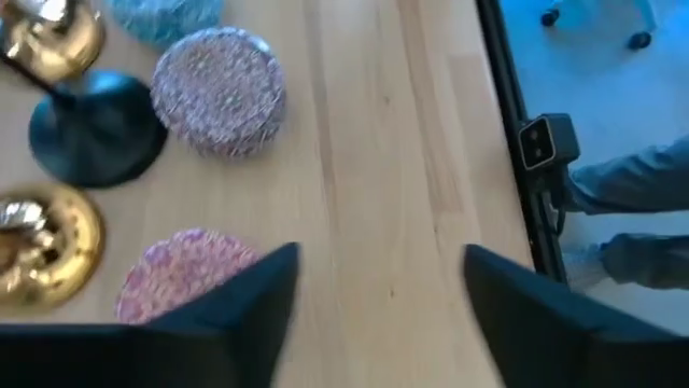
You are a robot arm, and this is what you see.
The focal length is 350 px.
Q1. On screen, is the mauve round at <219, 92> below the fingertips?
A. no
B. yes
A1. A. no

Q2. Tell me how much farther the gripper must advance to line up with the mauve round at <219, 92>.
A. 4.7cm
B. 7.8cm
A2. B. 7.8cm

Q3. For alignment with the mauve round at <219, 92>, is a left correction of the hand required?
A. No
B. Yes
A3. B. Yes

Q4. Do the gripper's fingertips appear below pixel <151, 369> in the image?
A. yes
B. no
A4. B. no

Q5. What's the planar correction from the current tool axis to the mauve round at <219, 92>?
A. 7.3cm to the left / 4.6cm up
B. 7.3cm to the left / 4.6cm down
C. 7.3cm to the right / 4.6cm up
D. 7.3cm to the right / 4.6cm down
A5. A. 7.3cm to the left / 4.6cm up

